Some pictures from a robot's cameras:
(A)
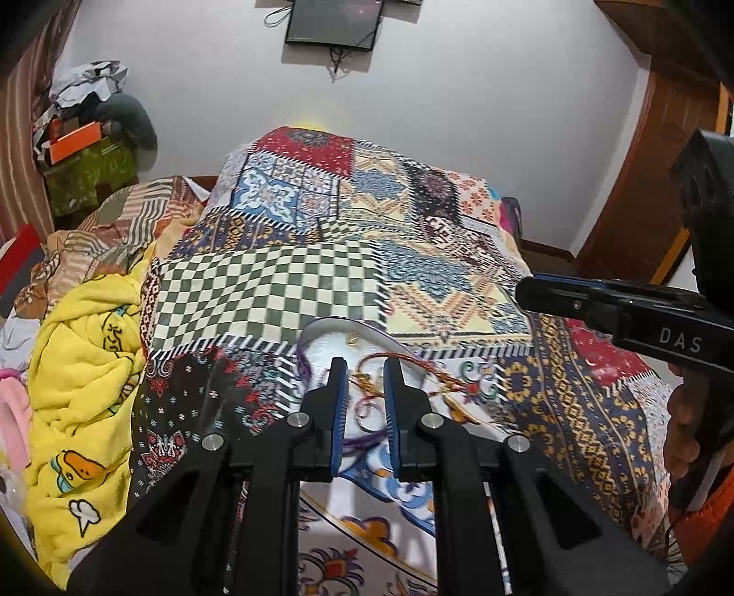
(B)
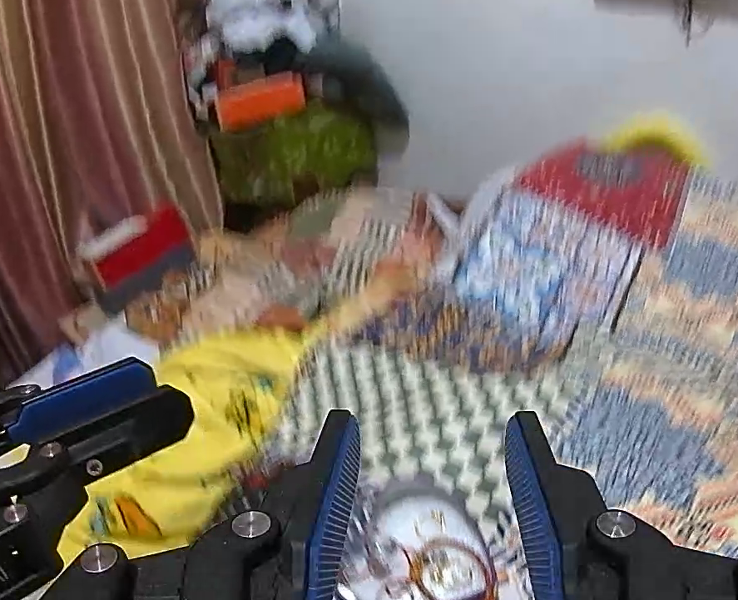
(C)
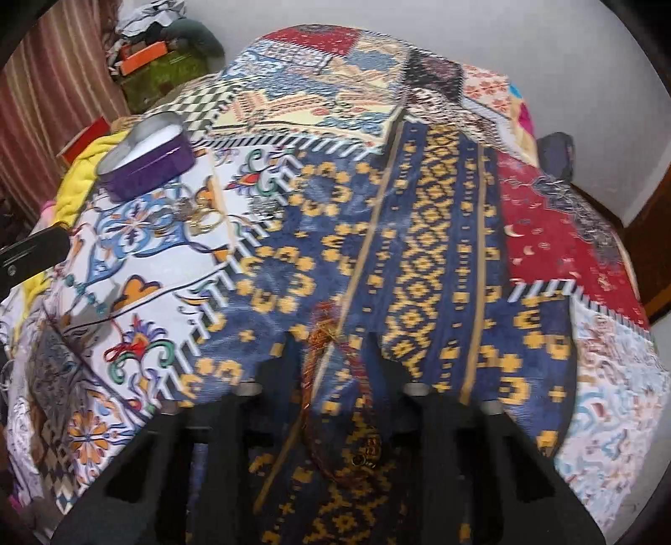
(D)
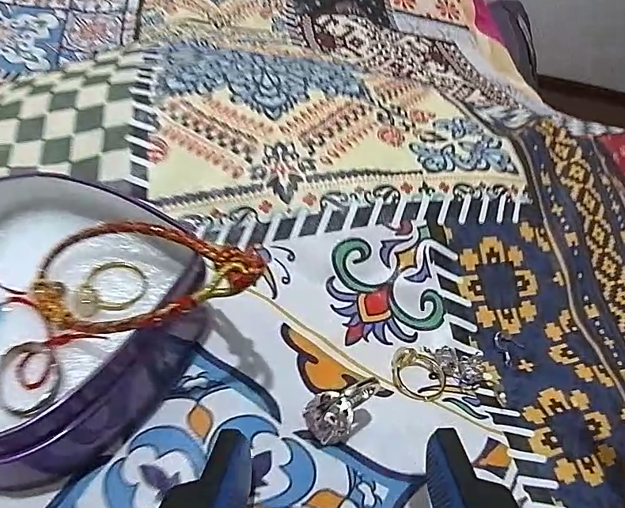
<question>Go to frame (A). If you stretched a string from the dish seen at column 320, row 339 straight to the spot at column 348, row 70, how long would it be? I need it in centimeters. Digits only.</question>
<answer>131.2</answer>
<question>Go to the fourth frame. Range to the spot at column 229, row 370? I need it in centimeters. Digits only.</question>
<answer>14.8</answer>
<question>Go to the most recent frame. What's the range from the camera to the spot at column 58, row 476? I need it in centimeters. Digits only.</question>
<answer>11.5</answer>
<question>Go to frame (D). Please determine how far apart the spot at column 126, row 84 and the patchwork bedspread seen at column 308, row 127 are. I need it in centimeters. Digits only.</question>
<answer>9.0</answer>
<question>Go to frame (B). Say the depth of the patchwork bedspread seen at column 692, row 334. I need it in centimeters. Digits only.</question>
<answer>50.7</answer>
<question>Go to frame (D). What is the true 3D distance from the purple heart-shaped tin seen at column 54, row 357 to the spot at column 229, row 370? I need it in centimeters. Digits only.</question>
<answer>5.5</answer>
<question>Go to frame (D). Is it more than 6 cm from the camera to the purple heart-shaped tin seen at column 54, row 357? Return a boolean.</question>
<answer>true</answer>
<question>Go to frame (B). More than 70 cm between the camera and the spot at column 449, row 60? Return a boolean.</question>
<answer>true</answer>
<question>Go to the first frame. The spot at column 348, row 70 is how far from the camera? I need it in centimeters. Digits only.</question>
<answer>98.4</answer>
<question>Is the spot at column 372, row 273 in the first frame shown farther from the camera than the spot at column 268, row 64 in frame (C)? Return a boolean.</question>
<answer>false</answer>
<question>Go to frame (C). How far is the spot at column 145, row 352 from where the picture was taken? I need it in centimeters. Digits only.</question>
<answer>11.1</answer>
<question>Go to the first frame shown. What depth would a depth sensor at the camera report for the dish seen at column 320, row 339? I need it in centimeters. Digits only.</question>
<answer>21.8</answer>
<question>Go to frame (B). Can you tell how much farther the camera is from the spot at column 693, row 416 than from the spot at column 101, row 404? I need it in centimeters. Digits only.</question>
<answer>19.8</answer>
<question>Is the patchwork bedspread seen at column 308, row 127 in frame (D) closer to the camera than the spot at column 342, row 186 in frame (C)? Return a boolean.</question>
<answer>false</answer>
